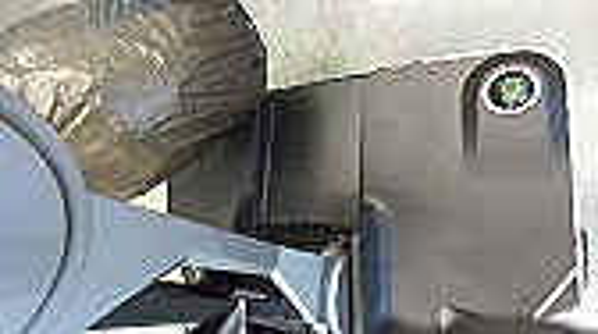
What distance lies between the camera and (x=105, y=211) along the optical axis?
16.5cm

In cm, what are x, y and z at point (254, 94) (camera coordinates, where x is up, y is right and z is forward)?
(9.8, -5.8, 43.1)

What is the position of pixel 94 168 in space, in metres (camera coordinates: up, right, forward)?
(-0.002, -0.227, 0.358)

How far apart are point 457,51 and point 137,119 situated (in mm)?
583

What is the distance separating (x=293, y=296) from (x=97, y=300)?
0.705ft

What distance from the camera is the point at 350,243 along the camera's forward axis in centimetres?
40.3

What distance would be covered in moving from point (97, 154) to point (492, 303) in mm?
468

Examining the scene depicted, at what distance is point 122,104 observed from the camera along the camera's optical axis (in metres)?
0.35

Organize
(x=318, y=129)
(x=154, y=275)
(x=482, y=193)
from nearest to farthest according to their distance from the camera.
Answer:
(x=154, y=275) → (x=482, y=193) → (x=318, y=129)

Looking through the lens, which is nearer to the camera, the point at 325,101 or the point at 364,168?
the point at 364,168

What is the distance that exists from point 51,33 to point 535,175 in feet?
1.76

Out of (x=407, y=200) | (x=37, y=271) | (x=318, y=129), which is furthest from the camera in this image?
(x=318, y=129)

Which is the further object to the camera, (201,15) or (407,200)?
(407,200)

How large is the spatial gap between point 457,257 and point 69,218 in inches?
14.93

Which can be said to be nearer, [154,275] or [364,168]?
[154,275]

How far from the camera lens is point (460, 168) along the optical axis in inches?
15.01

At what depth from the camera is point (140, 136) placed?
0.36 meters

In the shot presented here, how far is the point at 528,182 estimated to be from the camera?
0.35 metres

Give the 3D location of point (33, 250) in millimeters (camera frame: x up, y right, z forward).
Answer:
(-34, -106, 129)

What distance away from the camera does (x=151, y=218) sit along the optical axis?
194 millimetres

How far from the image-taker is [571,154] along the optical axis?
33.0 cm

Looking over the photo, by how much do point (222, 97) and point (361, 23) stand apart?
45.7cm

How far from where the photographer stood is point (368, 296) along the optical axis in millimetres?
396
